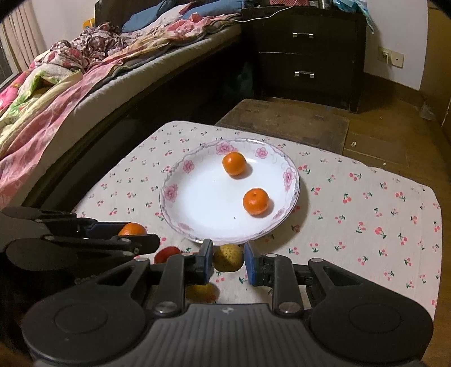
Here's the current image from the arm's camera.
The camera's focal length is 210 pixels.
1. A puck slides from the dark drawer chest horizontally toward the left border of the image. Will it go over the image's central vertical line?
Yes.
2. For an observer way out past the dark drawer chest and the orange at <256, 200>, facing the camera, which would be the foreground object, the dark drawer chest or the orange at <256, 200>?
The dark drawer chest.
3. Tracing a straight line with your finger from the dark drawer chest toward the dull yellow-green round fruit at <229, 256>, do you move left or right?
Left.
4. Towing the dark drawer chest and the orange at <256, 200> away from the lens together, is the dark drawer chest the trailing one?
No.
